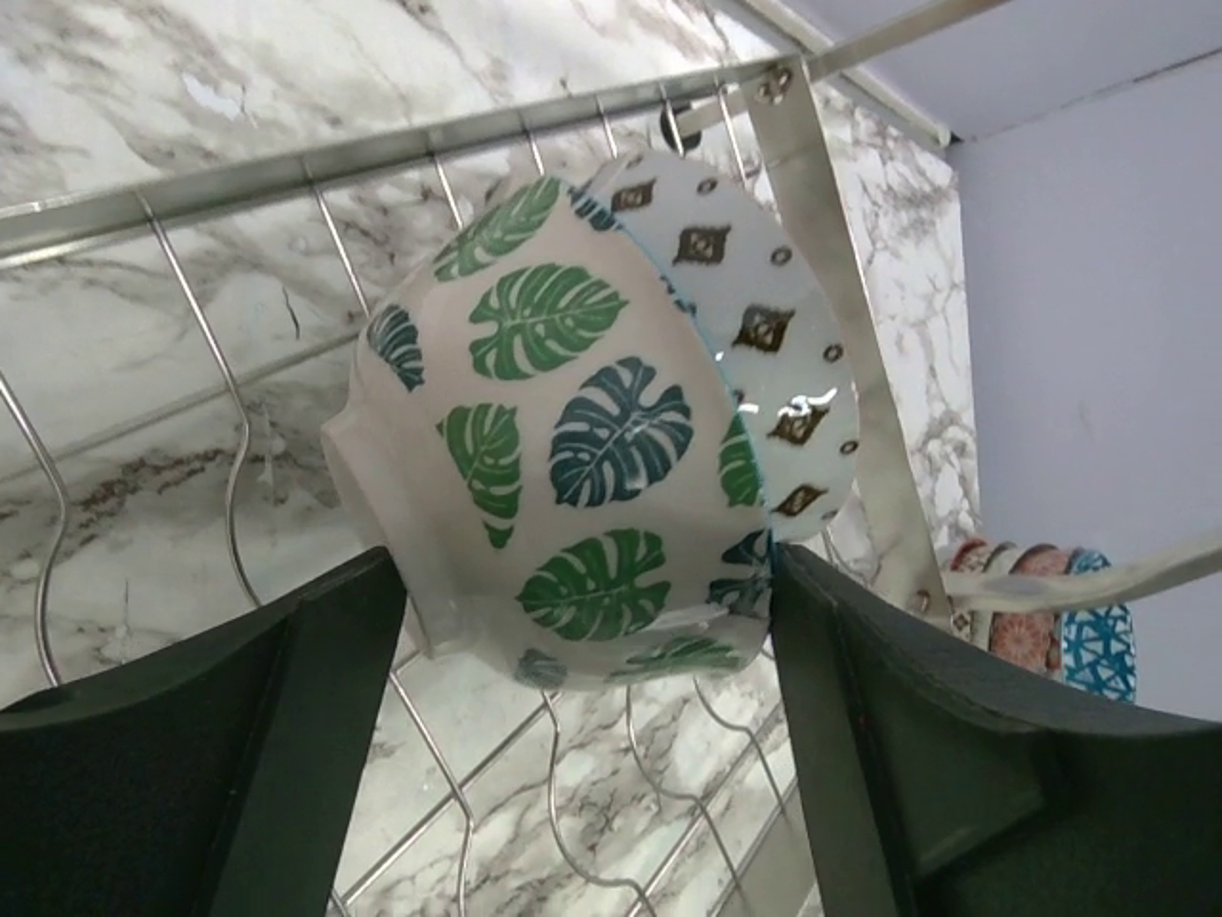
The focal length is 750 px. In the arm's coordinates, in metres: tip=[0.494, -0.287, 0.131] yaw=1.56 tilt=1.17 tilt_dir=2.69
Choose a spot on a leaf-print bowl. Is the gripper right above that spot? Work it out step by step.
Leaf-print bowl: at (527, 440)
Going straight down, the gripper lands at: (581, 561)
Offset right in the image ≈ -0.028 m
Offset up in the image ≈ 0.020 m
Image right, in the arm's axes = (cos(yaw), sin(yaw)) = (cos(1.56), sin(1.56)) = (0.011, 1.000)
Image up, in the arm's axes = (-sin(yaw), cos(yaw)) = (-1.000, 0.011)
Move = offset right × image right + offset up × image up = -0.028 × (0.011, 1.000) + 0.020 × (-1.000, 0.011) = (-0.020, -0.028) m
Goal = tip + move = (0.494, -0.287) + (-0.020, -0.028) = (0.474, -0.315) m
Length of the move = √((-0.020)² + (-0.028)²) = 0.034 m
Lined up (within 0.02 m)? 0.034 ≥ 0.02, so no
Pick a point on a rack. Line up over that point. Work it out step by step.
Rack: at (694, 104)
Going straight down, the gripper lands at: (581, 561)
Offset right in the image ≈ 0.163 m
Offset up in the image ≈ 0.213 m
Image right, in the arm's axes = (cos(yaw), sin(yaw)) = (cos(1.56), sin(1.56)) = (0.011, 1.000)
Image up, in the arm's axes = (-sin(yaw), cos(yaw)) = (-1.000, 0.011)
Move = offset right × image right + offset up × image up = 0.163 × (0.011, 1.000) + 0.213 × (-1.000, 0.011) = (-0.211, 0.165) m
Goal = tip + move = (0.494, -0.287) + (-0.211, 0.165) = (0.283, -0.122) m
Length of the move = √((-0.211)² + 0.165²) = 0.268 m
Lined up before moving (within 0.02 m)? 0.268 ≥ 0.02, so no
